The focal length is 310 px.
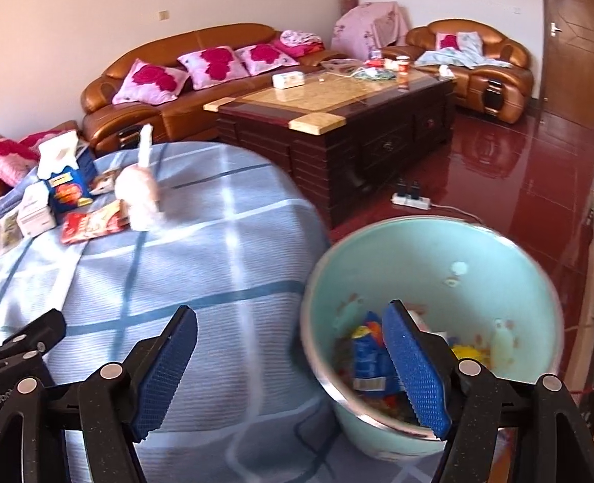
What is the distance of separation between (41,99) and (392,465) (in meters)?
2.98

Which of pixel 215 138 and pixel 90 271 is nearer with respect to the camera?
pixel 90 271

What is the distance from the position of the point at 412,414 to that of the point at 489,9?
374.8 cm

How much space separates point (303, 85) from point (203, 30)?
1630 millimetres

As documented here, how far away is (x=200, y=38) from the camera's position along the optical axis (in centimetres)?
224.7

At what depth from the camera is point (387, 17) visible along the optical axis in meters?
2.82

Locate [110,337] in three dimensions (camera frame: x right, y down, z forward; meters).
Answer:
(-0.146, 0.078, 0.211)

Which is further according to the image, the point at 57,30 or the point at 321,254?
the point at 57,30

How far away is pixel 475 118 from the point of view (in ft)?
7.13

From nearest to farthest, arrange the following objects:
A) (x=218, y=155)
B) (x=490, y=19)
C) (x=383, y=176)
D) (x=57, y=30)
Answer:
(x=218, y=155) → (x=383, y=176) → (x=57, y=30) → (x=490, y=19)

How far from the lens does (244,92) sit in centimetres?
196.6

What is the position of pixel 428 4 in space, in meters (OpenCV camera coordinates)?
(1.562, -2.706, 2.643)

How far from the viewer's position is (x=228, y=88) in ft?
6.67

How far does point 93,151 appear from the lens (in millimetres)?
1557

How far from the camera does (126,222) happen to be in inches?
13.10

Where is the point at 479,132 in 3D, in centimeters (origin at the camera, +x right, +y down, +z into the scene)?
(136.8, -79.0, 196.3)

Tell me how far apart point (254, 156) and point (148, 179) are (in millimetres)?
153

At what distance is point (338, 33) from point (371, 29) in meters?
0.50

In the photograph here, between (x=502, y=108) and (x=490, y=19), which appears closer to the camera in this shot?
(x=502, y=108)

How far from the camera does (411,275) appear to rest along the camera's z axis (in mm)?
340

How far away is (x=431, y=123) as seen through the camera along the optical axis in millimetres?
1535

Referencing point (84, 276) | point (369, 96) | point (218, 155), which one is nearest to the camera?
point (84, 276)

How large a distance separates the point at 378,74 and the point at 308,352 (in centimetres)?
165.7
